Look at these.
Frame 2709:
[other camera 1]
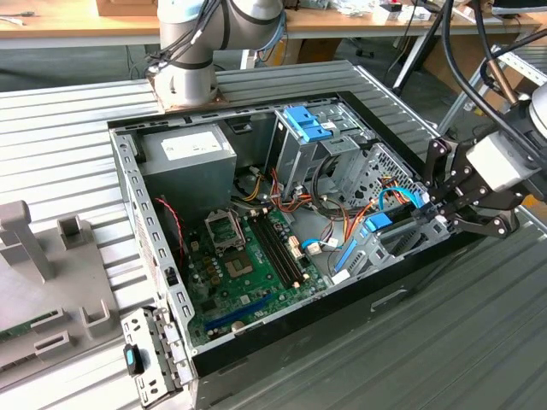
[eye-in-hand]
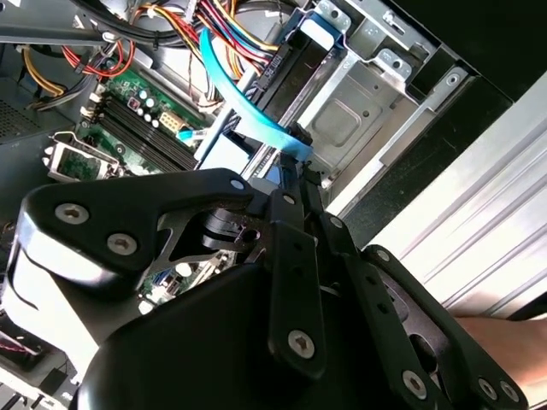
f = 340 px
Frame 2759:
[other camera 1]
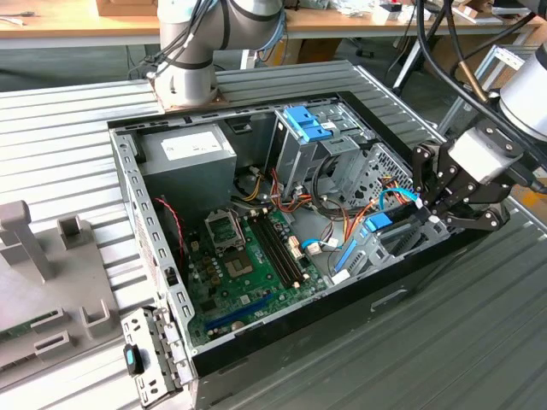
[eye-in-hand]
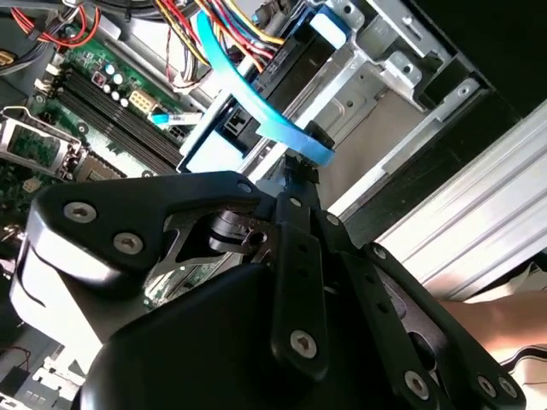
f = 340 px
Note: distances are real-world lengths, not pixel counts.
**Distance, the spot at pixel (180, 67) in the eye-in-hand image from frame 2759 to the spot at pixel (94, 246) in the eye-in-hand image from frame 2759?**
Approximately 26.7 centimeters.

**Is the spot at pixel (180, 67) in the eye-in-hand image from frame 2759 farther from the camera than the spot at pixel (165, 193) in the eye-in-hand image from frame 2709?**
Yes.

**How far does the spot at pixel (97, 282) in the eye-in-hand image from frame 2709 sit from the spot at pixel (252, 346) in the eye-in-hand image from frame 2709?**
Approximately 3.3 centimeters.

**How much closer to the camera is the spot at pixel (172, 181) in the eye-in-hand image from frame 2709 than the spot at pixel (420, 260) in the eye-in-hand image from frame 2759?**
29.1 centimeters.

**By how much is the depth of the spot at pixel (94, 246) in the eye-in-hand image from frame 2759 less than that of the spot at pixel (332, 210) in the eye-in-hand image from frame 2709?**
11.4 centimeters.

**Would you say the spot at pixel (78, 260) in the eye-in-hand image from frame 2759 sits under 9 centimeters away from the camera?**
Yes.

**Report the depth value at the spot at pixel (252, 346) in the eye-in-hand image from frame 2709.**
Approximately 6.7 centimeters.

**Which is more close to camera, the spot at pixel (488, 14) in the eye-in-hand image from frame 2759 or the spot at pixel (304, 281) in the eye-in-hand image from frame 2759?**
The spot at pixel (304, 281) in the eye-in-hand image from frame 2759.

